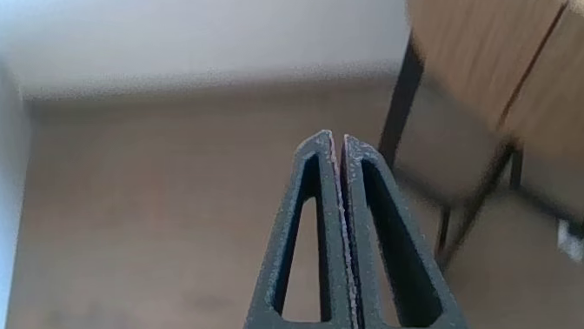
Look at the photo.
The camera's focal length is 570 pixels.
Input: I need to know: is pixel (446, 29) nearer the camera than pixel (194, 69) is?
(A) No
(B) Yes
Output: B
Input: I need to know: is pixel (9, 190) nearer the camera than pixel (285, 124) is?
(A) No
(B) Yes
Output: B
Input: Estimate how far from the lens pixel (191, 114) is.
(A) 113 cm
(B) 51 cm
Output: A
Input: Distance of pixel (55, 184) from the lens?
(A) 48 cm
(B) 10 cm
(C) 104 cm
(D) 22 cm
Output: C
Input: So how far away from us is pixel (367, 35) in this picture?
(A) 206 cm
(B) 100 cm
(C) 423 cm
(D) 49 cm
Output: B
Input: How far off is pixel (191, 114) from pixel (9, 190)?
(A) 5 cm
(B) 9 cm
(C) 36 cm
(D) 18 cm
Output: C
